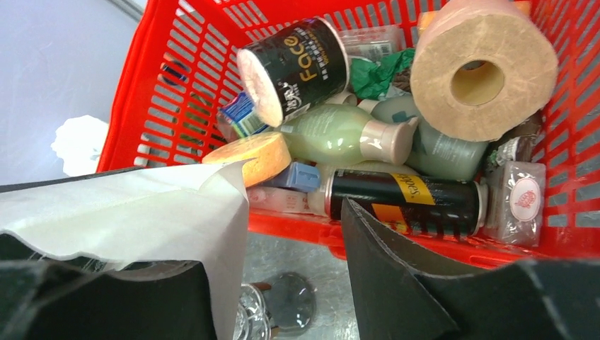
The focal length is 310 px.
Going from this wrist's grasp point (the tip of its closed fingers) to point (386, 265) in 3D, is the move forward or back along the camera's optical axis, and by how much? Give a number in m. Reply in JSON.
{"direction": "back", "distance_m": 0.074}

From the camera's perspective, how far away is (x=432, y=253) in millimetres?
83

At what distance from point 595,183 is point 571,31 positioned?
0.127 meters

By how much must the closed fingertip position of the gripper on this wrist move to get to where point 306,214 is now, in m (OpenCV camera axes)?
(0.012, 0.041, 0.256)

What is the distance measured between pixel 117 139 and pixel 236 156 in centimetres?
14.0

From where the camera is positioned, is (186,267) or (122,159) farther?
(122,159)

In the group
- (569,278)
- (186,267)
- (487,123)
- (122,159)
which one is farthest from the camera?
(122,159)

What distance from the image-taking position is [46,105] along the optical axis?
0.653 m

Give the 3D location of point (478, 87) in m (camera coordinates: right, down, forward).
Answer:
(0.164, -0.076, 0.275)

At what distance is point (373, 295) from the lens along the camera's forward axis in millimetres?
89

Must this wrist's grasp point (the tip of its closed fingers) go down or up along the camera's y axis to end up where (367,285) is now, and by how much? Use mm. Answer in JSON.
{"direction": "down", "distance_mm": 19}

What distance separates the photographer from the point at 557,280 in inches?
1.29

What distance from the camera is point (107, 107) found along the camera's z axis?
764 millimetres

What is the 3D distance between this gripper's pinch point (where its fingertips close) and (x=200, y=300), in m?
0.079

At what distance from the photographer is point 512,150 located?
265 millimetres

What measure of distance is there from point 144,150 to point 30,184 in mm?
256

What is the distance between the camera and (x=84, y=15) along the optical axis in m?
0.711

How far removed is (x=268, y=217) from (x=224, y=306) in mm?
125

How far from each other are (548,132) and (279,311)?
357 mm

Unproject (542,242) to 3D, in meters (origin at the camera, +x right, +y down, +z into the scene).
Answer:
(0.185, 0.055, 0.230)

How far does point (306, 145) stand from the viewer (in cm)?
39.0

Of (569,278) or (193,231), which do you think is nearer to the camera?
(569,278)

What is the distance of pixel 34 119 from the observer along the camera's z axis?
636 mm

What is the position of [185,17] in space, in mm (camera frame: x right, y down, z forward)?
(-162, -218, 430)

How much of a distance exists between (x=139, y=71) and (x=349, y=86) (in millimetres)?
268

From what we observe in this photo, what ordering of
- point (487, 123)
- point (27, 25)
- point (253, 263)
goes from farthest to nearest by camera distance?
point (27, 25)
point (253, 263)
point (487, 123)
